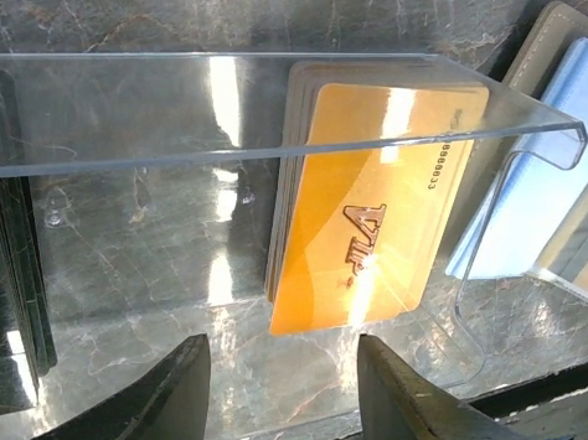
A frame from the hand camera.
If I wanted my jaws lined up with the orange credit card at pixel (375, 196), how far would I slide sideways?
1.1 in to the right
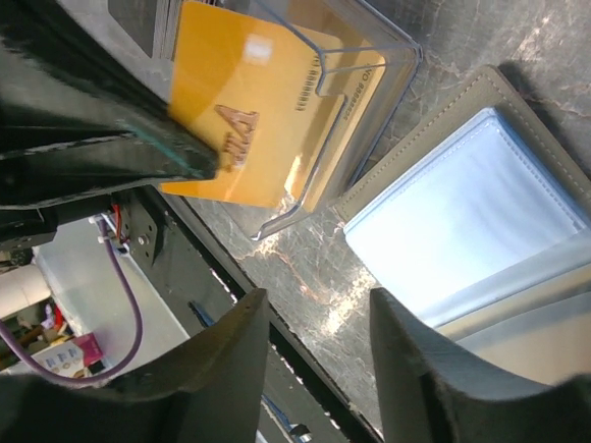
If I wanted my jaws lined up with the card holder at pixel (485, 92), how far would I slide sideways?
2.5 in to the right
